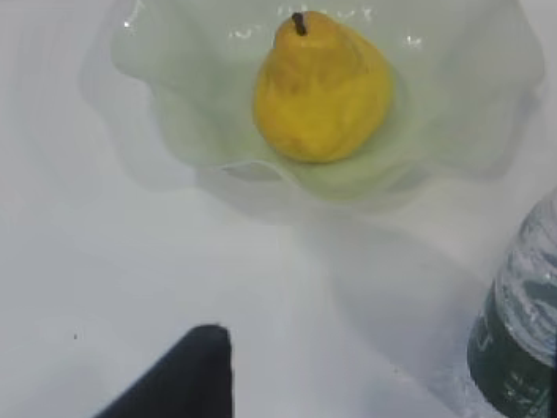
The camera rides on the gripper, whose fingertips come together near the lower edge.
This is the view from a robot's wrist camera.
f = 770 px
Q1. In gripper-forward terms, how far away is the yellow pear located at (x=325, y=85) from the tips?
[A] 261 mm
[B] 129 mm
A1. [A]

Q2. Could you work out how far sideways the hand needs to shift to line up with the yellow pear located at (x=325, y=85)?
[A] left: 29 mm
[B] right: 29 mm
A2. [A]

